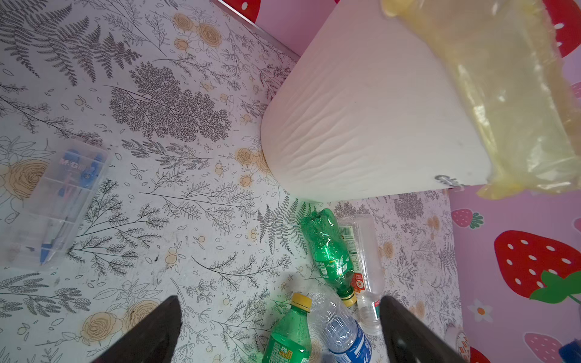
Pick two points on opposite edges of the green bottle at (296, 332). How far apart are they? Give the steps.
Physical span: about 5.3 cm
Opposite edges: (274, 326), (310, 337)
Span in pixels = sqrt((310 - 274)^2 + (337 - 326)^2) = 38 px
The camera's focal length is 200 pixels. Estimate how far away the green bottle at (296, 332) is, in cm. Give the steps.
Depth = focal length * physical span / span in pixels = 200 * 5.3 / 38 = 27.9 cm
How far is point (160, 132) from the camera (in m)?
0.28
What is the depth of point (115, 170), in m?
0.25
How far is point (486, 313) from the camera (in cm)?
63.3
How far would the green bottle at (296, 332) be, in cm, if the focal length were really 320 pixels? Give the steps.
Depth = focal length * physical span / span in pixels = 320 * 5.3 / 38 = 44.6 cm
